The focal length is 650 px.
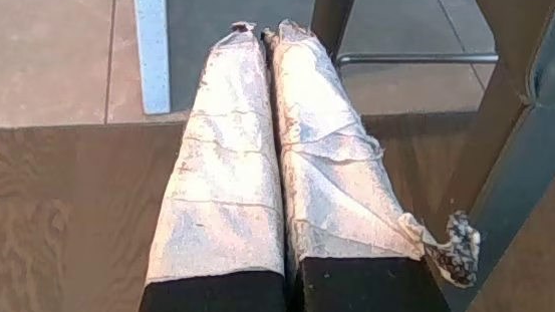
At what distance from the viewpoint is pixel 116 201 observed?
91.7cm

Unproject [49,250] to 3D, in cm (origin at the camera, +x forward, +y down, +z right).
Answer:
(85.6, 12.5, -30.2)

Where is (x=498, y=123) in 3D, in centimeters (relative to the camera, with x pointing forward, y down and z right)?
(36.6, -1.9, 11.9)

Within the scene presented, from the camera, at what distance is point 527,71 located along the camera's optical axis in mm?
318

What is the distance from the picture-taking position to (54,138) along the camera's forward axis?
0.97m

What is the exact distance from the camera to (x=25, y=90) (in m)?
1.03

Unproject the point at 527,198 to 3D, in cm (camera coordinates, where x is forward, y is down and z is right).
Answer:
(39.5, 2.3, 14.3)

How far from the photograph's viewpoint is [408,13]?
4.086 ft

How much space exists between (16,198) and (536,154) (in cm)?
74.1

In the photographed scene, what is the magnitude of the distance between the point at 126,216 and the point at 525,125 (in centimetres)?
65.8

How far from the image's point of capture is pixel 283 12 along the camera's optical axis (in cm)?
122.1

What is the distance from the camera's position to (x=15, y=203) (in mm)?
895

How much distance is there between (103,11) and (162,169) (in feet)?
1.26

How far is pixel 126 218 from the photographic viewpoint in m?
0.90

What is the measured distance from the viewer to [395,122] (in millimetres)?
1063
